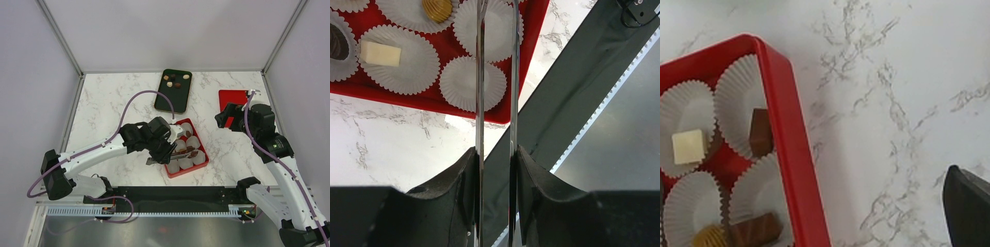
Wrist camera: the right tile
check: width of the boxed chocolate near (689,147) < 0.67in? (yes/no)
No.
